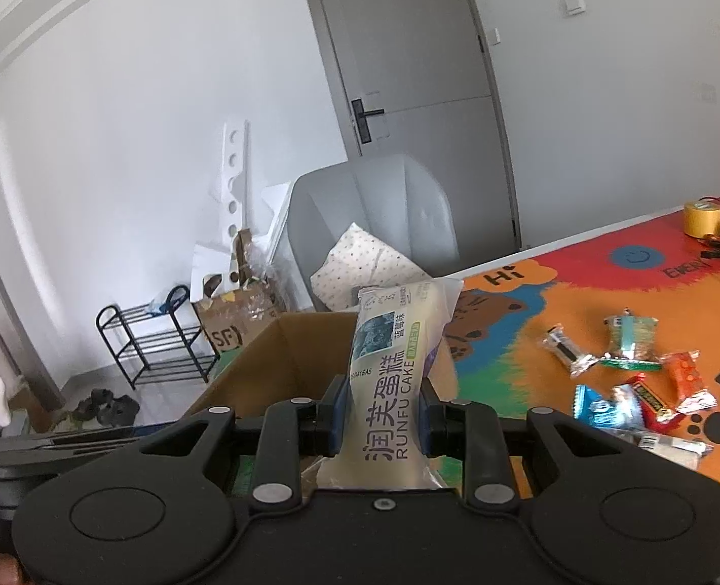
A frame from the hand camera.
Which is at less depth: the long white Runfu cake packet at column 396, row 359 or the shoe rack at column 155, row 340?
a) the long white Runfu cake packet b) the shoe rack
Answer:
a
distance the shoe rack at column 155, row 340 and the spot at column 162, row 282
a) 0.4 ft b) 0.7 ft c) 1.3 ft
Answer:
c
Estimate the distance that separates the box at column 277, row 359 and the spot at column 481, row 126.
a) 10.0 ft b) 6.6 ft
Answer:
b
What is the depth value of the box at column 277, row 359?
a) 1.2 ft b) 0.4 ft c) 0.7 ft
Answer:
a
